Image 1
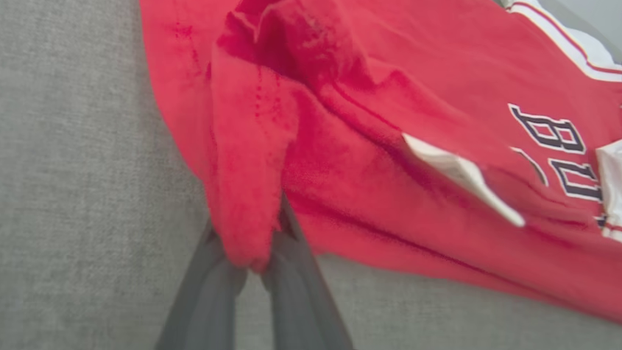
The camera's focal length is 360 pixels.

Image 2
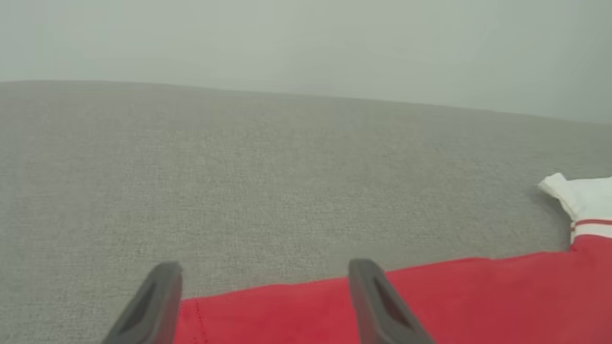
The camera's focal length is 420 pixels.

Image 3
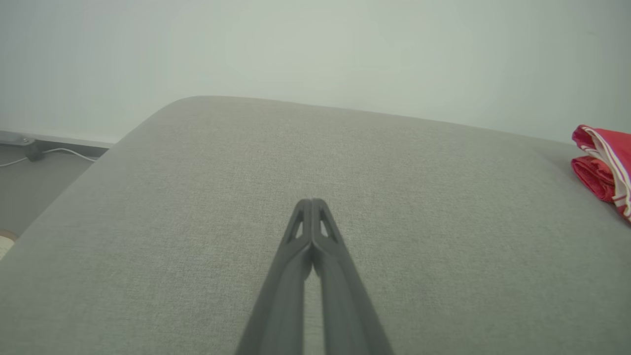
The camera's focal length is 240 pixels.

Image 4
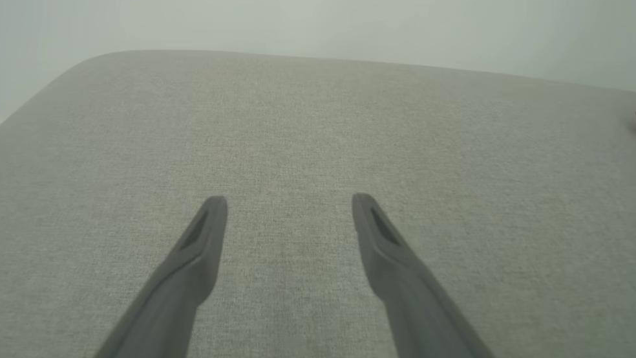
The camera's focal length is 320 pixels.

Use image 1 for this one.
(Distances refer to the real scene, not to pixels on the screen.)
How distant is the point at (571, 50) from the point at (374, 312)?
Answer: 12.5 inches
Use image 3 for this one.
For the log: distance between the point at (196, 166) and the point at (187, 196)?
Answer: 2.1 inches
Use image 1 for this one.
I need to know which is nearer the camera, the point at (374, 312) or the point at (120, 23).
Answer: the point at (120, 23)
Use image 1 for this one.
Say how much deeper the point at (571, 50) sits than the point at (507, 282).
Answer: 5.4 inches
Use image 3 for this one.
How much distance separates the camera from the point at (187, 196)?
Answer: 10.1 inches
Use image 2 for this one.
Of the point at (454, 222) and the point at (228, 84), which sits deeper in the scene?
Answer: the point at (228, 84)
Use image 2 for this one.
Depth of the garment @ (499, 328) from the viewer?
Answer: 8.5 inches
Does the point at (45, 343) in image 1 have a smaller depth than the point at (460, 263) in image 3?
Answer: yes
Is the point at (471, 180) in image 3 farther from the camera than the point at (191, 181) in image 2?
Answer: yes
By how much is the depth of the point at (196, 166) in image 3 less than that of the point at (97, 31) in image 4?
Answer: 11.5 inches
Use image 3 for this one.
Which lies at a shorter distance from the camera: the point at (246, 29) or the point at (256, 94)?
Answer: the point at (246, 29)
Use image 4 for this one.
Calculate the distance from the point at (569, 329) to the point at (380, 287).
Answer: 7.1 inches
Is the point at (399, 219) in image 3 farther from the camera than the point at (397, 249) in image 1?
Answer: yes
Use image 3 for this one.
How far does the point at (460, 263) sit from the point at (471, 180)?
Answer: 5.9 inches
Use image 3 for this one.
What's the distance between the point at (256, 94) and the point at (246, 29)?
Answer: 6.4 inches
